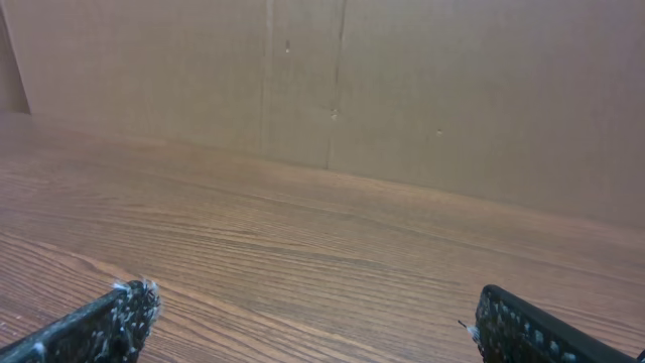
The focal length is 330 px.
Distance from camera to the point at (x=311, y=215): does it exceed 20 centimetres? yes
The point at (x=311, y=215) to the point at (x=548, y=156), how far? 40.2 centimetres
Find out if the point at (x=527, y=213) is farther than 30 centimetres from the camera yes
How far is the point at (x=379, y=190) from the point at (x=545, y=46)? 33.4 centimetres
